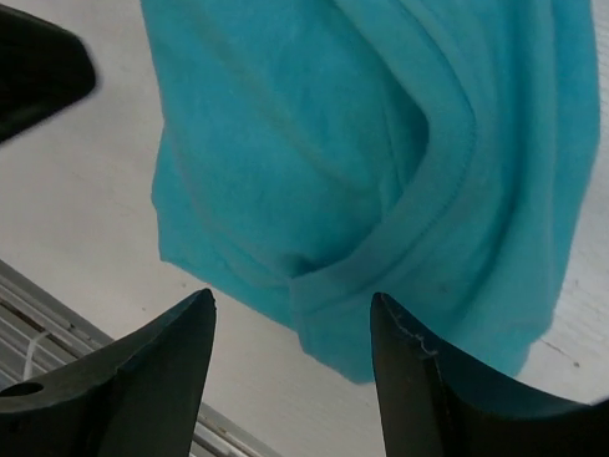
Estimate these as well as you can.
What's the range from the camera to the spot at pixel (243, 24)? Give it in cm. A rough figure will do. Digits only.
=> 19
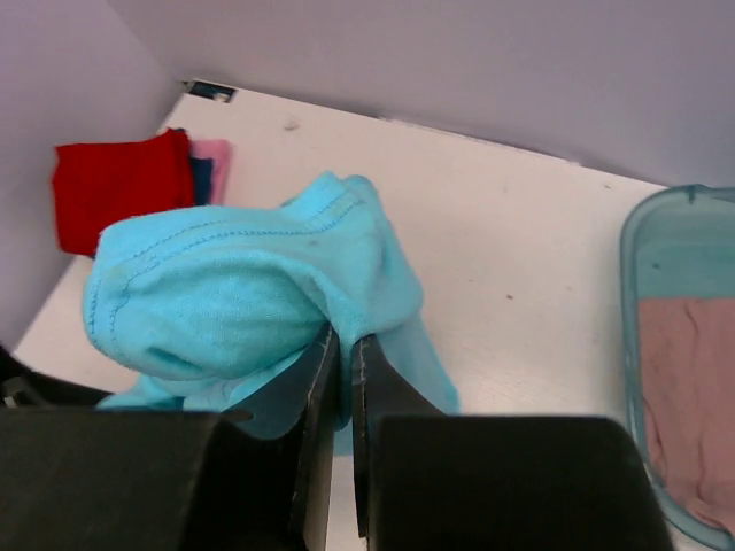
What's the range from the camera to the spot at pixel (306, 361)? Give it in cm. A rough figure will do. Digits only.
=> 11
